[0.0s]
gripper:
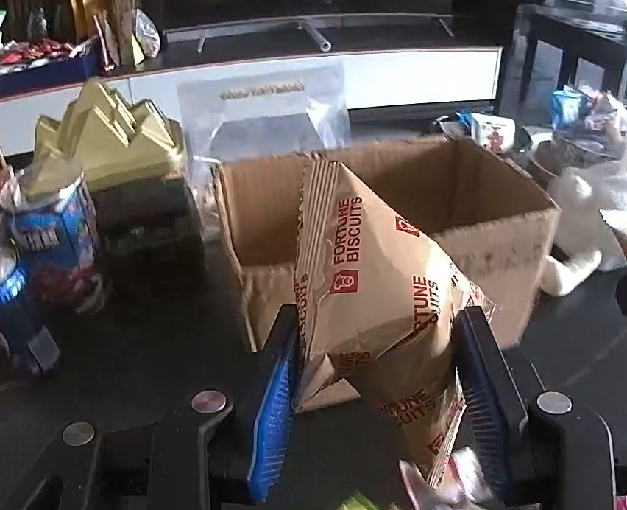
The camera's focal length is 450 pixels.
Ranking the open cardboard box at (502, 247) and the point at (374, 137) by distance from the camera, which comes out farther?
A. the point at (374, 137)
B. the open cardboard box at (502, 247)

A.

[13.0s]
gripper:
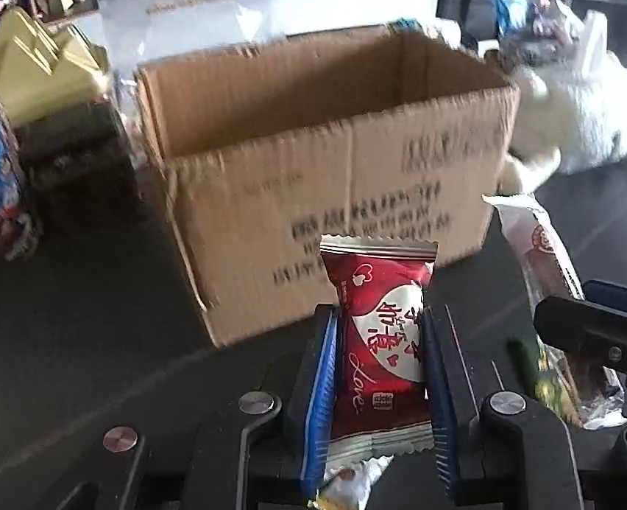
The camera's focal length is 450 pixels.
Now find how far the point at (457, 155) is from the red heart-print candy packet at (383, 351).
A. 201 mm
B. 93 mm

A.

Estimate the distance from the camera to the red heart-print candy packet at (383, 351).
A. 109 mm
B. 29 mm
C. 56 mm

A.

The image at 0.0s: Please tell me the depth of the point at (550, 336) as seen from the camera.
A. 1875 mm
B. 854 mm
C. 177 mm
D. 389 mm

D.

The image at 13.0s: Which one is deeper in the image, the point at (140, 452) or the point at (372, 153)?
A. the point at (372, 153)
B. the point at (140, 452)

A.

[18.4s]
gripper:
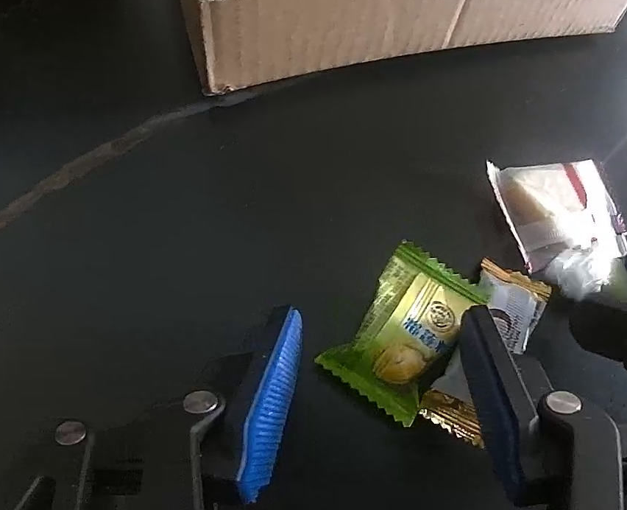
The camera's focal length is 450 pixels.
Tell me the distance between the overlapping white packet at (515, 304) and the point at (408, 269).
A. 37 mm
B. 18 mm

A.

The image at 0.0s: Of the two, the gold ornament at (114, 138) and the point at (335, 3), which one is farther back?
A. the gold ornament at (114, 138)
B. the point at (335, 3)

B.

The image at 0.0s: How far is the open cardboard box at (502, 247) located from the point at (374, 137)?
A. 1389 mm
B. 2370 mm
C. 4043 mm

A.

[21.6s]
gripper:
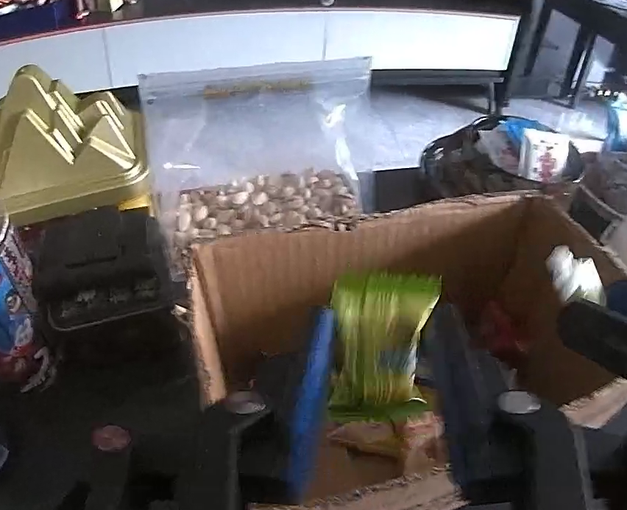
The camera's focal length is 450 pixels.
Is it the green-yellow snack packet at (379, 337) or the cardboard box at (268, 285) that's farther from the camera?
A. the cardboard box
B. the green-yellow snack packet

A.

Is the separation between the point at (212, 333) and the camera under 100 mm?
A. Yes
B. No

B.

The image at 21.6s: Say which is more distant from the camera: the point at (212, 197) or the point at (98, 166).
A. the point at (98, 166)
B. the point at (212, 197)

B.

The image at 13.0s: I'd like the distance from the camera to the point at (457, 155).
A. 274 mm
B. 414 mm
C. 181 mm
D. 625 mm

A.

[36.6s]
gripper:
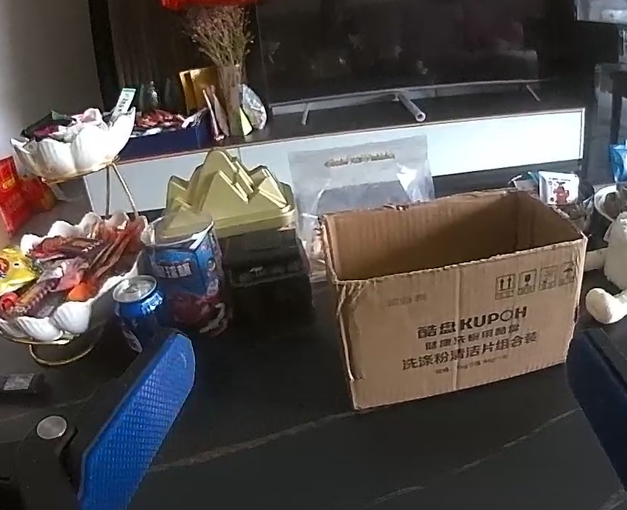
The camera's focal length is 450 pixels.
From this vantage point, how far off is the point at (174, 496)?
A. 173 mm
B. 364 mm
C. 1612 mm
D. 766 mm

B.

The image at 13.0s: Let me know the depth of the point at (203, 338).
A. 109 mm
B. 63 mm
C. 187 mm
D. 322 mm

D.

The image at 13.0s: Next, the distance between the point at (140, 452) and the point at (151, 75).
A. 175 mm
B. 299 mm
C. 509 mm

B.

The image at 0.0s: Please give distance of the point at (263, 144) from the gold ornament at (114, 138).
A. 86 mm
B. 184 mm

B.

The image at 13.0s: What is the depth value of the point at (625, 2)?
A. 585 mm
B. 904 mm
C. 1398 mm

C.

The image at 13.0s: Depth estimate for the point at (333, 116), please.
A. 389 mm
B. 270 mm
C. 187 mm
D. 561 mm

A.

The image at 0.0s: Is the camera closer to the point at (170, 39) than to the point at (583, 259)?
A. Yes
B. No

B.

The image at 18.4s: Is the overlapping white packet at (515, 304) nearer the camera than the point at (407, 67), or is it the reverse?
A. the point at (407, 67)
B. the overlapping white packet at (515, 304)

B.

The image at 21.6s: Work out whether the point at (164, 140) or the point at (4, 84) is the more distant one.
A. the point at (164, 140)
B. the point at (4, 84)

B.

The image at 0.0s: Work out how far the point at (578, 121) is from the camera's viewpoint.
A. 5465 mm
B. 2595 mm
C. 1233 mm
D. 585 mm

D.

